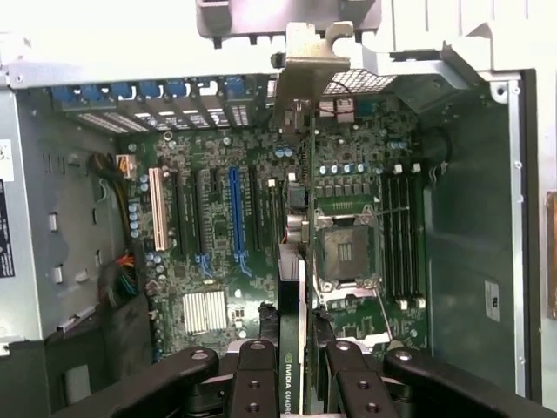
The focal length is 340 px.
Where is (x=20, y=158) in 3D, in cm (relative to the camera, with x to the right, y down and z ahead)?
(-16.5, -3.5, 21.8)

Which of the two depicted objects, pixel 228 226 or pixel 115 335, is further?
pixel 228 226

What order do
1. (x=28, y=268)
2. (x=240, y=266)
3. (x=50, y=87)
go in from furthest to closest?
(x=240, y=266)
(x=50, y=87)
(x=28, y=268)

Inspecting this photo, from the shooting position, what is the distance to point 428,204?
374mm

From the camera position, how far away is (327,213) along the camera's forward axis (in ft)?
1.232

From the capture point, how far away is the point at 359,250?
37.8 cm

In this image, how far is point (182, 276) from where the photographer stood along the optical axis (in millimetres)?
372

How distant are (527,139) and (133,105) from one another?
0.931ft

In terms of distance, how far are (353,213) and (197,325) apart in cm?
20.9

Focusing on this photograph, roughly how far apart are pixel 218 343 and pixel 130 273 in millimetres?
122

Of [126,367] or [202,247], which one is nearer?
[126,367]

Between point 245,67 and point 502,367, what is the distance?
0.285m

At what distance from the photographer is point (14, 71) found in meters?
0.210

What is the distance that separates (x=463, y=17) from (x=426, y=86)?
200mm

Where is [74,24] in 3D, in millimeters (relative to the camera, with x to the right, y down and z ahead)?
(-222, -205, 369)

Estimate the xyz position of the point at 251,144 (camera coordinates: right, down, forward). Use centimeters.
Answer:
(-2.8, -7.4, 36.9)

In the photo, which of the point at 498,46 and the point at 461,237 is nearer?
the point at 498,46

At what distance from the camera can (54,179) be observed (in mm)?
252

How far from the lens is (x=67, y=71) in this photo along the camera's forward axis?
0.211 metres

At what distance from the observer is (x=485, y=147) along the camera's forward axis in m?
0.261

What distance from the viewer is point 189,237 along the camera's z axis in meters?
0.370

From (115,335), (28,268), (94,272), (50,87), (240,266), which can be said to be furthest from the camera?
(240,266)

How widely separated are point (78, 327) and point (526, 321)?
32.3cm
